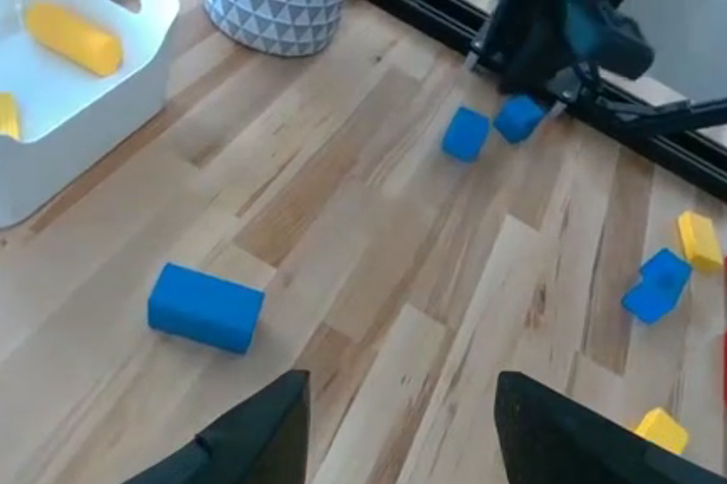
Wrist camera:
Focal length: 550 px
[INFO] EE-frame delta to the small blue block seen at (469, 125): right: 8.5 cm; up: 4.0 cm; forward: 42.2 cm
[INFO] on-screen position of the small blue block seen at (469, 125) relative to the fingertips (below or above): above
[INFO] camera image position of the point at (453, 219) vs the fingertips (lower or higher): higher
